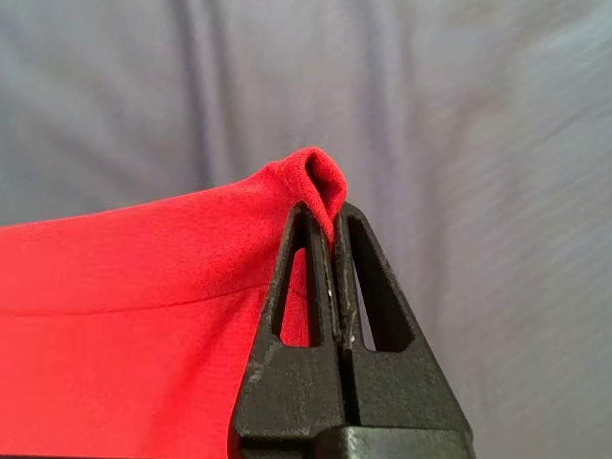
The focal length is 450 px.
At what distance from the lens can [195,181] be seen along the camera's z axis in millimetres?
244

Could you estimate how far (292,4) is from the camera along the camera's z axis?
0.913ft

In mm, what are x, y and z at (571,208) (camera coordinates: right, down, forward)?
(148, -12, 254)

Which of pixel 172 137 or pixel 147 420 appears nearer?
pixel 147 420

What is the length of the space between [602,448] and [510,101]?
0.19 meters

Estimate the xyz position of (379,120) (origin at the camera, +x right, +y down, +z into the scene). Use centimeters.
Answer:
(4.3, -6.4, 26.0)

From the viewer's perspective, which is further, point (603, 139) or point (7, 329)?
point (603, 139)

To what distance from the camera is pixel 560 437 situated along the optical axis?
222 millimetres

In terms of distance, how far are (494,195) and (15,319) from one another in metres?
0.25

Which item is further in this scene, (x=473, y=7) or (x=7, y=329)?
(x=473, y=7)

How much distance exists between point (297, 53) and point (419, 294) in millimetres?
158

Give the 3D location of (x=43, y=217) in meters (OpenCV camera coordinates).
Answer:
(-0.142, -0.007, 0.234)

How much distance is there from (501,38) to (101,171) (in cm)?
25.2

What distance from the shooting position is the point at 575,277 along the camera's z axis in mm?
244

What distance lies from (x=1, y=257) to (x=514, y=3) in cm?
32.3

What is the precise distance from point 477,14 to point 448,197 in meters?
0.12

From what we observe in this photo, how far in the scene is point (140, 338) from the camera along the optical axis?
19.2 centimetres

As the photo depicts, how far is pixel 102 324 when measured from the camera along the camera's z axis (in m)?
0.19

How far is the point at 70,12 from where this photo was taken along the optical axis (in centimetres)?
26.6

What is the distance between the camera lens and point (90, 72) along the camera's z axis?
257mm

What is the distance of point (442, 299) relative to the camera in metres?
0.24
